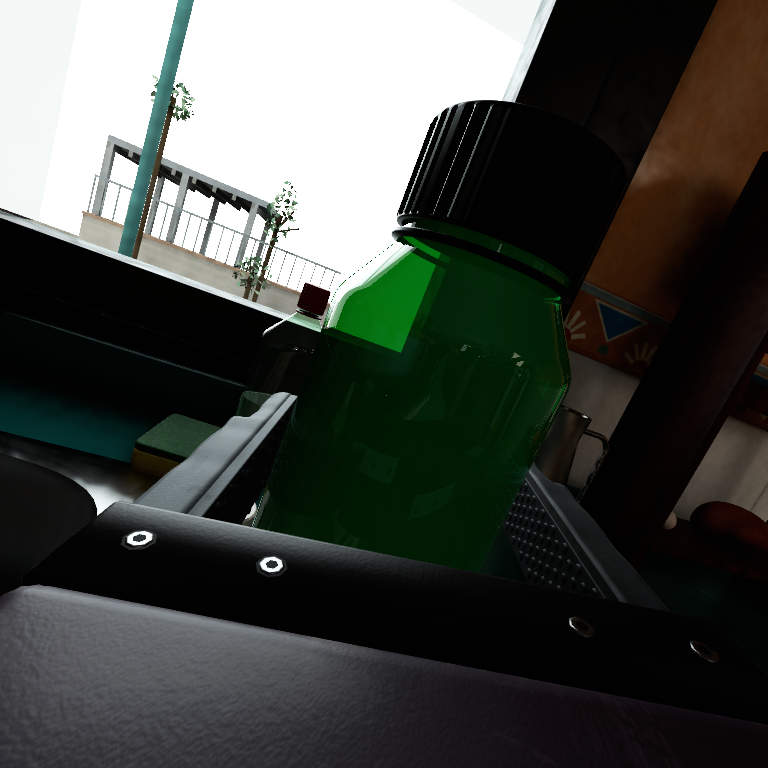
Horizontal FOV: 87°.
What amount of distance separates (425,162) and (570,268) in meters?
0.054

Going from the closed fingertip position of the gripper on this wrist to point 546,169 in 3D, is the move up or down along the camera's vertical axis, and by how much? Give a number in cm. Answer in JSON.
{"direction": "up", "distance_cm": 8.2}

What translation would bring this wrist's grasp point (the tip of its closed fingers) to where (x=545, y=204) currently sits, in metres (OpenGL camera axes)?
(0.039, 0.074, 0.075)

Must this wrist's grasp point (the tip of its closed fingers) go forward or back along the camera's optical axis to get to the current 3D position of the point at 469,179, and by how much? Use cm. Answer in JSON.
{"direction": "back", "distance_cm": 7.3}

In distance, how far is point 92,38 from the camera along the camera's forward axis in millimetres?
7393

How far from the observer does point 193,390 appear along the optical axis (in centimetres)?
55.2

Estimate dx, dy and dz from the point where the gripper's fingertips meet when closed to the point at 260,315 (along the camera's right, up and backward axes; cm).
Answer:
(-17.0, 11.8, -36.1)

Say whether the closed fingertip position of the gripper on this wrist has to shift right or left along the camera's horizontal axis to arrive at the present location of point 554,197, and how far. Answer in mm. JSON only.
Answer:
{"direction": "right", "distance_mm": 41}

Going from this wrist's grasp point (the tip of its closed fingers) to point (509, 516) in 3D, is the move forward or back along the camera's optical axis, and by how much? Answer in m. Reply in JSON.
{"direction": "back", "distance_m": 0.033}

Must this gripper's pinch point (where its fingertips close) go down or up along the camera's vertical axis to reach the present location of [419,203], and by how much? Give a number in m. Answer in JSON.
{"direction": "up", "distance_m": 0.080}

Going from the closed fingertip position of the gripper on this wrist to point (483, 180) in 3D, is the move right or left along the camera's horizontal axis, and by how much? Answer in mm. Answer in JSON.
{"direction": "right", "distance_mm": 22}

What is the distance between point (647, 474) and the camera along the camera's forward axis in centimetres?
54.8

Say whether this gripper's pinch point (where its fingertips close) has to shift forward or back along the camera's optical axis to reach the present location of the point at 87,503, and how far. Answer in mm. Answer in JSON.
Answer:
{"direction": "forward", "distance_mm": 203}

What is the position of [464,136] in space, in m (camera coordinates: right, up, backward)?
(0.022, 0.068, -0.112)

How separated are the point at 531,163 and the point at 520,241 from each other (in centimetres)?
1.9

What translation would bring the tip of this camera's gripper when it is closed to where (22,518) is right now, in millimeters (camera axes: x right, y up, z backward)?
(-348, -102, -202)

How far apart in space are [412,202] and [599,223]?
55 millimetres

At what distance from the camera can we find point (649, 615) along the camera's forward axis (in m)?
0.072

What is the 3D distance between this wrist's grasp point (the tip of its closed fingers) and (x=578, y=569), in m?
0.095

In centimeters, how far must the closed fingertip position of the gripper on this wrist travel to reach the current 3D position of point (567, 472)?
29.8
